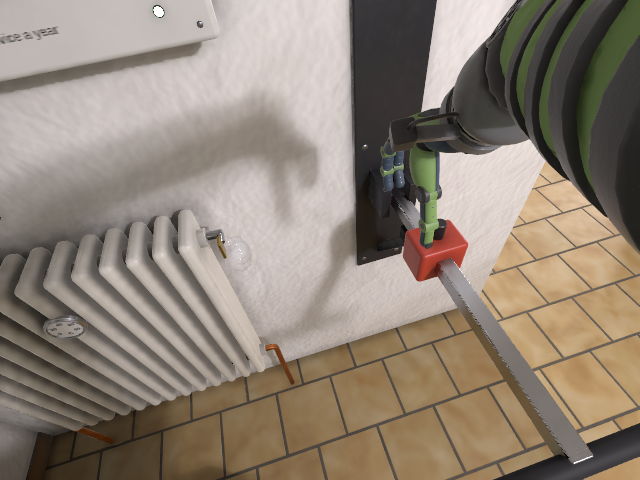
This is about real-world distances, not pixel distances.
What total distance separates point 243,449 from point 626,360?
142.5cm

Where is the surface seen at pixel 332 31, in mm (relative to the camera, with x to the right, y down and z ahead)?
(20, -328, 523)

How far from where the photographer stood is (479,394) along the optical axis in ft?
3.925

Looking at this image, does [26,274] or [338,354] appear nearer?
[26,274]

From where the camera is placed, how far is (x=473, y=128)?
255mm

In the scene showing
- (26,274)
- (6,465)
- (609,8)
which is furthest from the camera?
(6,465)

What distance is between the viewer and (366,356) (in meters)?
1.327

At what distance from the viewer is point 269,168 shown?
67.0 cm

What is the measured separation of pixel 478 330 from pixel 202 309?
535mm

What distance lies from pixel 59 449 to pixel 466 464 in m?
1.425

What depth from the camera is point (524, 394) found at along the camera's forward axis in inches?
17.09

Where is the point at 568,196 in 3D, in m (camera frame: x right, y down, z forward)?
(1.342, -0.235, 1.795)

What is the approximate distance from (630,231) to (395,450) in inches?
50.25

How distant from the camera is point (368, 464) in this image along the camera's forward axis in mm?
1091

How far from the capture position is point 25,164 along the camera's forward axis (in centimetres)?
53.8

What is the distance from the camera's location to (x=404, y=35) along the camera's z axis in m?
0.545

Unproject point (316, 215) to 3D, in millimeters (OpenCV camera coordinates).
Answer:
(-8, -59, 800)

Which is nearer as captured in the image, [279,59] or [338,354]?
[279,59]

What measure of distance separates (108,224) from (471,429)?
4.077 feet

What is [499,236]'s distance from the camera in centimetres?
110.3

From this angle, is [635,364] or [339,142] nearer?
[339,142]

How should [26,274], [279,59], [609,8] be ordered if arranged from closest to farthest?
[609,8] → [279,59] → [26,274]

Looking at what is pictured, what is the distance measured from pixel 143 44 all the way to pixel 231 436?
1.224m
